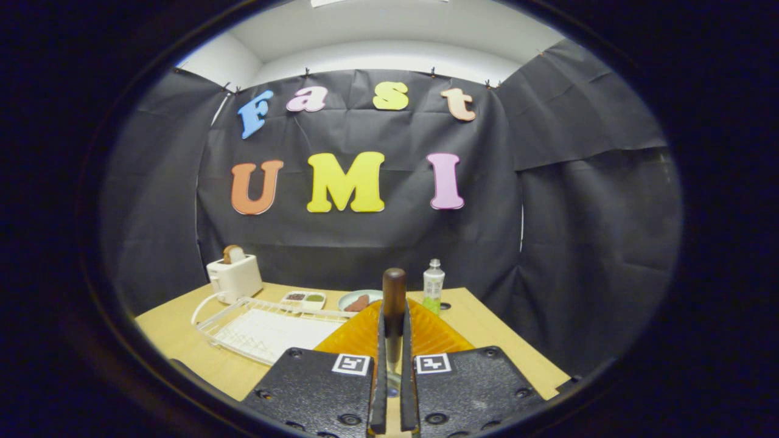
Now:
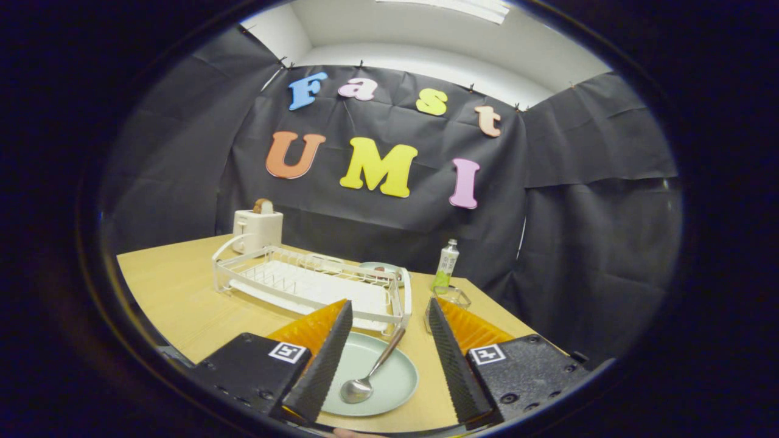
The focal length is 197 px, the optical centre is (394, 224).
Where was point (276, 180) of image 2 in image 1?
[245, 218]
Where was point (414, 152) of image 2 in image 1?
[380, 157]
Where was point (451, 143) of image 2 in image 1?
[421, 138]
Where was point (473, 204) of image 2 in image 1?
[459, 203]
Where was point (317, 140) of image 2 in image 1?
[276, 167]
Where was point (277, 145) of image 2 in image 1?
[237, 180]
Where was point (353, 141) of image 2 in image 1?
[311, 160]
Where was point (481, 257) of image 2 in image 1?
[479, 258]
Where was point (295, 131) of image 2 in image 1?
[252, 161]
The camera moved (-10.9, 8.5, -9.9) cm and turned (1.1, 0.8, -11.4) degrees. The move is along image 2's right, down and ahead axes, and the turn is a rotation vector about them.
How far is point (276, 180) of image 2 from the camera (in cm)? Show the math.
Match in image 1: (245, 218)
Lens distortion: too large to triangulate
Estimated depth ~ 82.2 cm
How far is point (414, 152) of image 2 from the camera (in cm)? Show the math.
Match in image 1: (380, 157)
Lens distortion: too large to triangulate
Estimated depth ~ 93.2 cm
